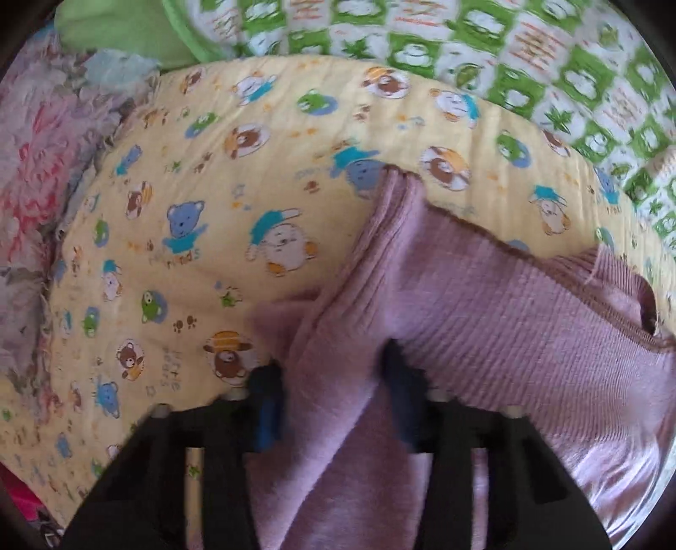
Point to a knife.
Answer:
I can't spot any knife.
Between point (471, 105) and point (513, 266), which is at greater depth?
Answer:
Probably point (471, 105).
